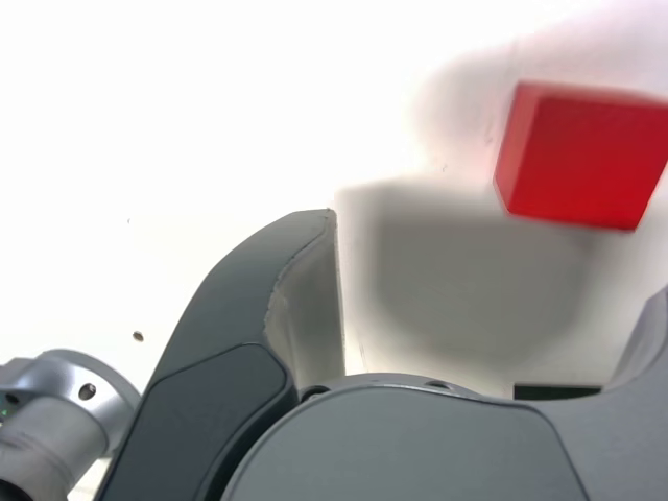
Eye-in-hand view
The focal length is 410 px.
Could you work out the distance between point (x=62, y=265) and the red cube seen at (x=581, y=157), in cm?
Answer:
Roughly 28.5 cm.
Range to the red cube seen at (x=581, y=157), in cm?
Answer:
Roughly 12.7 cm.
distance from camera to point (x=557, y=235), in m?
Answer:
Roughly 0.175 m.
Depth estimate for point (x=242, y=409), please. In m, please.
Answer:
Roughly 0.065 m.
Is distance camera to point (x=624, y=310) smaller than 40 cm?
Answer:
Yes.
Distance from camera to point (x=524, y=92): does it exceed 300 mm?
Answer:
No.
